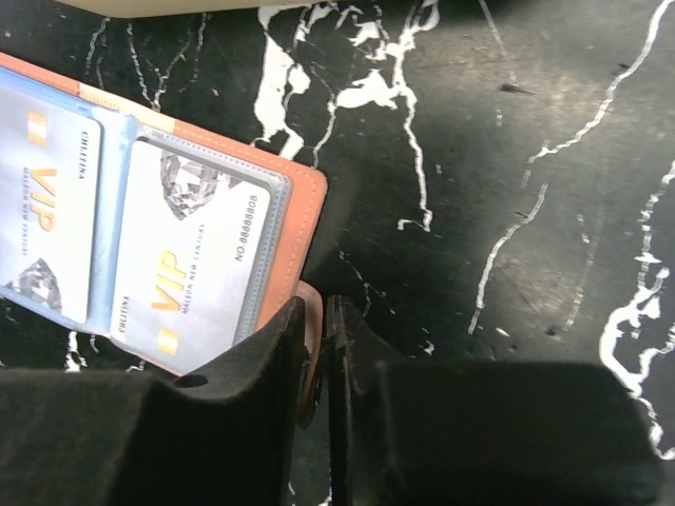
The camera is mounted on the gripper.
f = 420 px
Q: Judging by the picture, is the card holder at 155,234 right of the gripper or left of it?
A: Left.
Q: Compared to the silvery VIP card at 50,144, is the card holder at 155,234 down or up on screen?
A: Down.
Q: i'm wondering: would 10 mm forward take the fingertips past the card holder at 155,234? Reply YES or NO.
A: NO.
